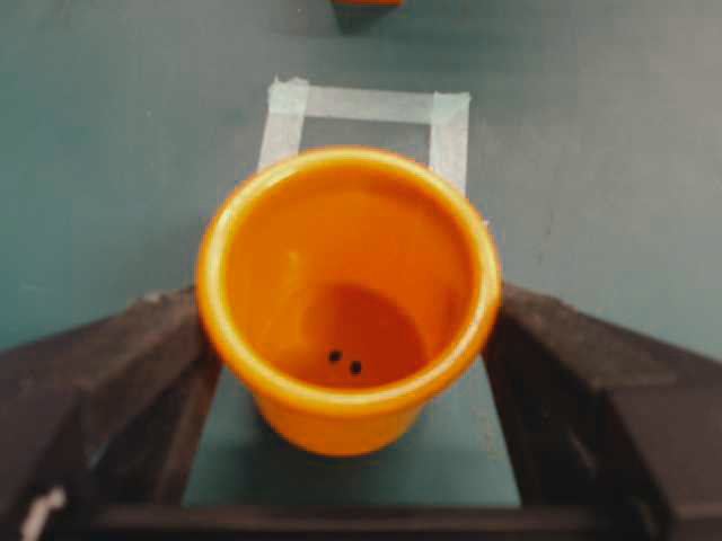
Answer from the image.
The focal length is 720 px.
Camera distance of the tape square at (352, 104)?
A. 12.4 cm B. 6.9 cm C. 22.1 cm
C
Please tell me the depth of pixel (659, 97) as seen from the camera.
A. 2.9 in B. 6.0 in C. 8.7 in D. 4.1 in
C
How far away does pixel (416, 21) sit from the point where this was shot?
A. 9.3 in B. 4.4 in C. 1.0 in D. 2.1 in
A
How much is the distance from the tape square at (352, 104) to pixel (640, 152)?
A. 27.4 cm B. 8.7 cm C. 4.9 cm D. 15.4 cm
B
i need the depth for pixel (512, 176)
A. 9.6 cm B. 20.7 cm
B
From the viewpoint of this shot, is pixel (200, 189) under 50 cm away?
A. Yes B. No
A
